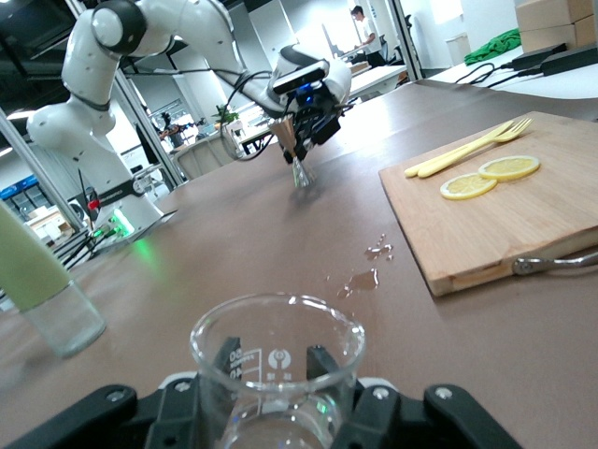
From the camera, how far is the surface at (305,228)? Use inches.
21.4 inches.
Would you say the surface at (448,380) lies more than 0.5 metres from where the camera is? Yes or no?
No.
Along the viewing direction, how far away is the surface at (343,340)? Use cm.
14.3 centimetres.
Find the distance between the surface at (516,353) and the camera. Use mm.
215 millimetres.
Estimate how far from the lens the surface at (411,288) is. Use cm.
31.2 centimetres.
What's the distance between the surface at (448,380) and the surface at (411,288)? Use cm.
10.2 centimetres.
